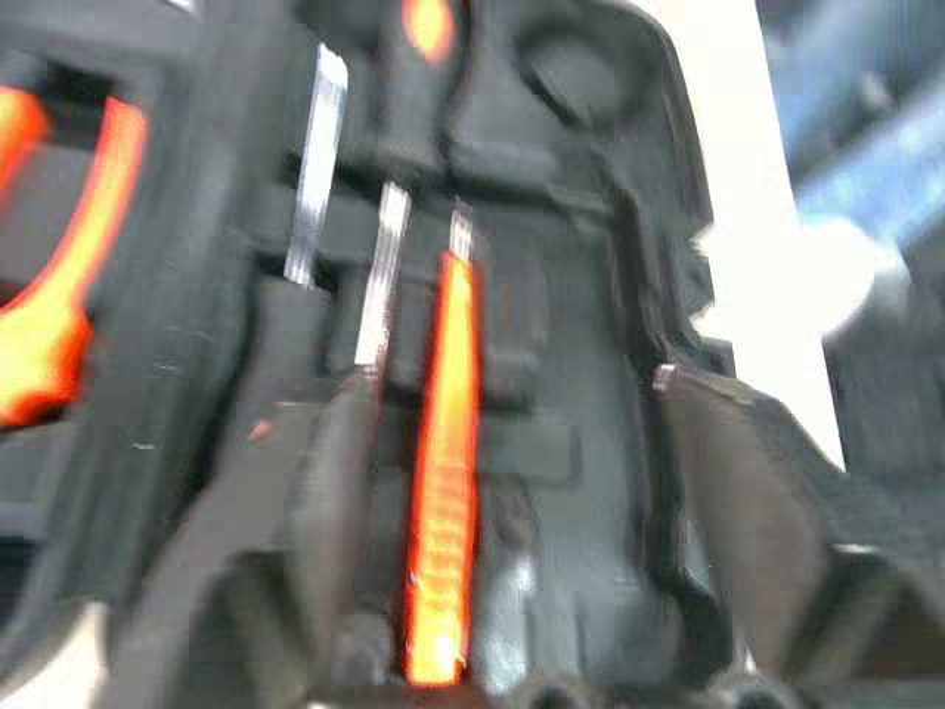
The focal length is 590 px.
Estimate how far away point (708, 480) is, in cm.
8.6
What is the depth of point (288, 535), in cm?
6.2
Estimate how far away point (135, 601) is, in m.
0.113
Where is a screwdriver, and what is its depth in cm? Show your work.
Pixel: (445, 480)
Edge pixels: (420, 444), (475, 448)
Apparent size = sqrt((475 - 420)^2 + (448 - 444)^2) = 55 px
Real size: about 1.3 cm
Depth = focal length * real size / apparent size = 590 * 1.3 / 55 = 13.9 cm
